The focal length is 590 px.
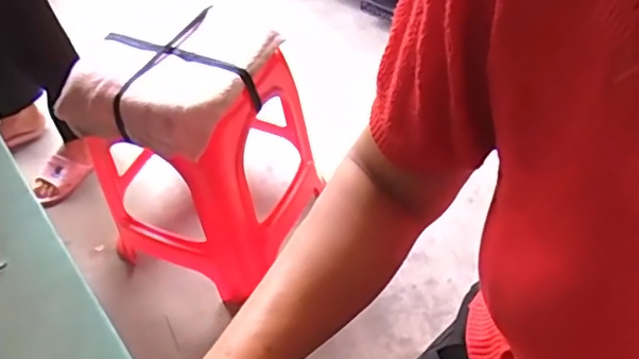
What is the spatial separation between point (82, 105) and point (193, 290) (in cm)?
49.4

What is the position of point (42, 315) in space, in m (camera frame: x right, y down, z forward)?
(-0.264, 0.130, 0.565)

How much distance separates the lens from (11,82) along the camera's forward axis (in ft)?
4.91

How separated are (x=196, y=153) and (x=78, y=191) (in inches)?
27.70

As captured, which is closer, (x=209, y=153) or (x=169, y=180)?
(x=209, y=153)

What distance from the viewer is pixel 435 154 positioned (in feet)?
1.24

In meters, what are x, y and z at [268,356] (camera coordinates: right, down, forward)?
(-0.032, 0.110, 0.368)

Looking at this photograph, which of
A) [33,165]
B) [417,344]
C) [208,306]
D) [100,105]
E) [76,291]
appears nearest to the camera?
[76,291]

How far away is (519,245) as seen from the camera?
31.3 centimetres

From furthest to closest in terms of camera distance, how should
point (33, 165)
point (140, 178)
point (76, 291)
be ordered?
point (33, 165)
point (140, 178)
point (76, 291)

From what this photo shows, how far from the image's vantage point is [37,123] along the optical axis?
1734 millimetres

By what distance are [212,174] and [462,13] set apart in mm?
804

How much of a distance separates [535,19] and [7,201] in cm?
60.4

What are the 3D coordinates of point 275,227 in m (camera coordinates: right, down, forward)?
(-0.093, 0.103, 1.255)

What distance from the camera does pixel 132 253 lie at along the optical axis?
1.34 metres

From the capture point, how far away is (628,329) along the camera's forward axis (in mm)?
270

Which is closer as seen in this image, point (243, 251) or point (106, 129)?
point (106, 129)

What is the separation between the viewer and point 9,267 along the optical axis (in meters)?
0.60

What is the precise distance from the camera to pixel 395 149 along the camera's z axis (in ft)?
1.26

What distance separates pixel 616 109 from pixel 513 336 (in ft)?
0.47

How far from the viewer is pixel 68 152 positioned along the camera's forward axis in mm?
1571

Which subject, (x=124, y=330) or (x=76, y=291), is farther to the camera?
(x=124, y=330)

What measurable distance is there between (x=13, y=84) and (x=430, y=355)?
137.5cm
